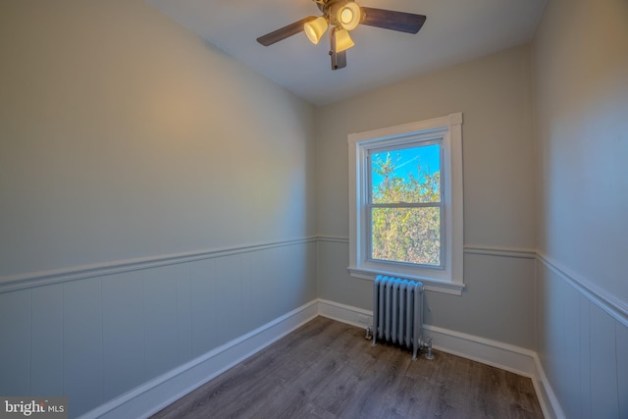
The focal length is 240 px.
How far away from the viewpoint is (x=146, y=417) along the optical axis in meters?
1.52

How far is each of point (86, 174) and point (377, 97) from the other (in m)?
2.51

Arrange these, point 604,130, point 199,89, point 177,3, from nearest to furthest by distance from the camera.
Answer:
point 604,130 → point 177,3 → point 199,89

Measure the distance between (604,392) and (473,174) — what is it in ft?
5.15

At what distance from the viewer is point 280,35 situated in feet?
4.81

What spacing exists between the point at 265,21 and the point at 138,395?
259 cm

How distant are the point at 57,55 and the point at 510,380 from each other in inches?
140

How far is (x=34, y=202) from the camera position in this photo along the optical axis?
3.87 ft

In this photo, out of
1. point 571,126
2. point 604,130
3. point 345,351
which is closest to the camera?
point 604,130

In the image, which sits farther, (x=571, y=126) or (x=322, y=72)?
(x=322, y=72)

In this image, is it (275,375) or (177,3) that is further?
(275,375)

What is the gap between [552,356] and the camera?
4.95ft

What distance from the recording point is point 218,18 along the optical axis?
1.68 m

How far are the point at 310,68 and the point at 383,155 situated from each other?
116 cm

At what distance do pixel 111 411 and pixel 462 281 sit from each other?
2.65 meters

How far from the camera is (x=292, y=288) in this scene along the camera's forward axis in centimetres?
270

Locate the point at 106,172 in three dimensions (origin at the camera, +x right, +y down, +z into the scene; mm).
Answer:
(-1204, -216, 1406)

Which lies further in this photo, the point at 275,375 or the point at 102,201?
the point at 275,375

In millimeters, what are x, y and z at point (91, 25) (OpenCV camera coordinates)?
(-1244, -1033, 1357)

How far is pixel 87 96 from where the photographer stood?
1.34m

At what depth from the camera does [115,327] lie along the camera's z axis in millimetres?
1433

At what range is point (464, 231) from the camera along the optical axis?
7.08ft

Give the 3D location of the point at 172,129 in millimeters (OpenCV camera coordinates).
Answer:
(-994, -564, 1699)
